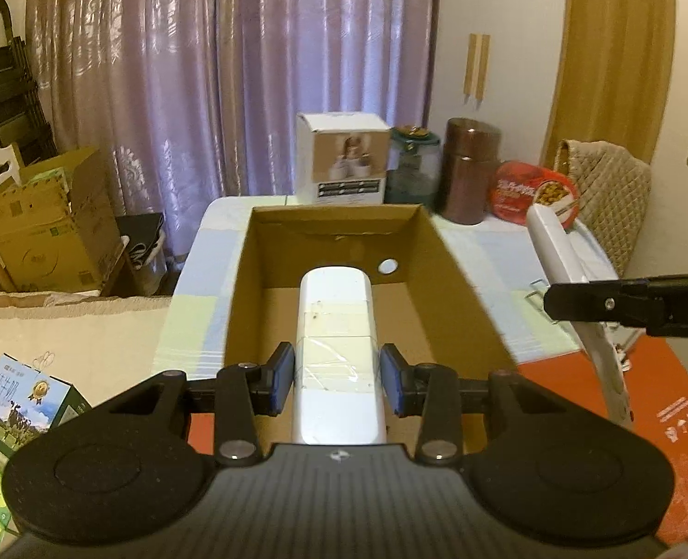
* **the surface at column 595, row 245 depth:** 61.8 cm
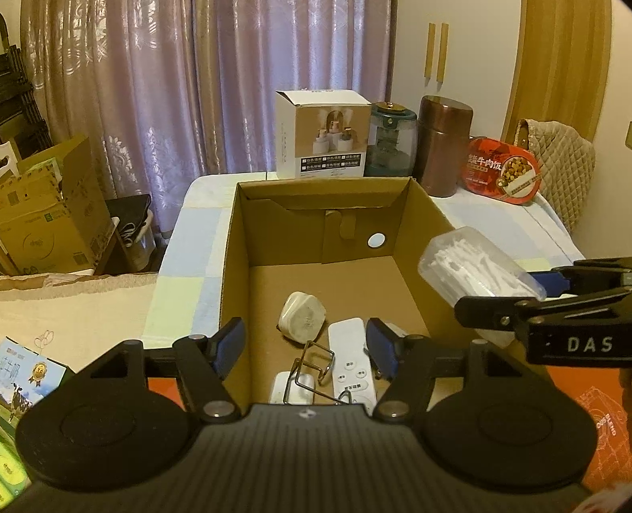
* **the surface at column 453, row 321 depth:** 28.2 cm
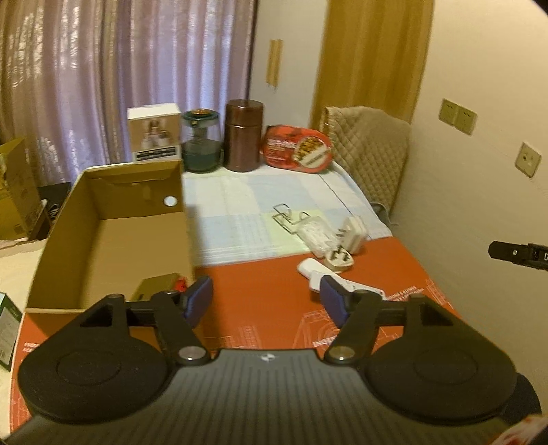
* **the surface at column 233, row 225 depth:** 54.3 cm
